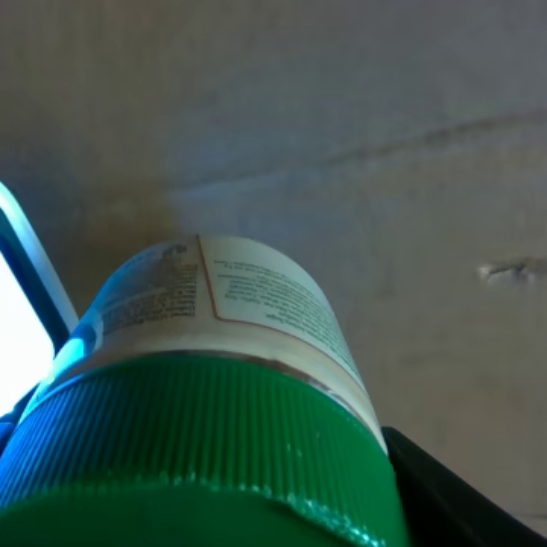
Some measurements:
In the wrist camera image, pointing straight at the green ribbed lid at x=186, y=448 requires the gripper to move up.
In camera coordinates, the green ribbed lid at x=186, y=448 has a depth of 60 millimeters.
